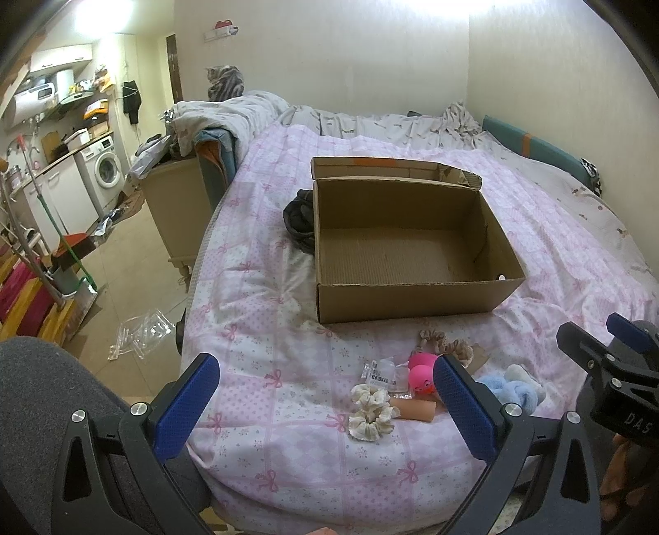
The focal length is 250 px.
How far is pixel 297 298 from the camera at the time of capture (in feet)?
1.191

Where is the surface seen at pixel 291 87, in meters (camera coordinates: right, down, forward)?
(-0.234, -1.297, 1.330)

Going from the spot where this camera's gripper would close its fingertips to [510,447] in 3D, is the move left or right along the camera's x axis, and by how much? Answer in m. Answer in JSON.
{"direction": "right", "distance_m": 0.050}

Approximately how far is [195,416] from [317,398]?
0.197 m

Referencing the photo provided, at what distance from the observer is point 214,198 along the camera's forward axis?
60.8cm

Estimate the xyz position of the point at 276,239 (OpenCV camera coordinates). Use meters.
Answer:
(-0.094, -0.076, 0.460)

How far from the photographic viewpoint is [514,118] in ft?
3.343

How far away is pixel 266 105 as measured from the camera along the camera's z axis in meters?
0.976

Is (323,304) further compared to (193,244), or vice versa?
(193,244)

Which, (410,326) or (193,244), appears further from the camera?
(193,244)

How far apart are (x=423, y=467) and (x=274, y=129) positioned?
3.303 ft

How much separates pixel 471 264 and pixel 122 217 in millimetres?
2603

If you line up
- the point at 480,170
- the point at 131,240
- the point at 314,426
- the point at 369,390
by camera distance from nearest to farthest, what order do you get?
1. the point at 314,426
2. the point at 369,390
3. the point at 480,170
4. the point at 131,240

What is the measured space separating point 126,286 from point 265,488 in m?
1.432

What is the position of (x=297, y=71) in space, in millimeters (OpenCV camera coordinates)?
(-191, -1389, 1261)

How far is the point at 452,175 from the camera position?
0.454m

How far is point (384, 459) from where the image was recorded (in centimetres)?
18.9

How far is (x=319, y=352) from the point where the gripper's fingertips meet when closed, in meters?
0.169

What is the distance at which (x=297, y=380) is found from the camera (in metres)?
0.272

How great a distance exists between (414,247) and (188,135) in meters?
0.596

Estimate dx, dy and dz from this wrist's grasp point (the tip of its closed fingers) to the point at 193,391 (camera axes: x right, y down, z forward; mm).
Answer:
(-51, 8, -50)

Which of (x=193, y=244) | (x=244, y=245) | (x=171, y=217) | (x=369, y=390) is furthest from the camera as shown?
(x=193, y=244)

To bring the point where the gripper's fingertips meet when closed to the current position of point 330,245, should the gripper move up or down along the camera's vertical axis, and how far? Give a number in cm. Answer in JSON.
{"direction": "up", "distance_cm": 9.3}

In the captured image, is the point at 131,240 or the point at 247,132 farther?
the point at 131,240

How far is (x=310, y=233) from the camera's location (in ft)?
1.448

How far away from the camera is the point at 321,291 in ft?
0.877

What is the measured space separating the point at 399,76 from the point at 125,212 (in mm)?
2631
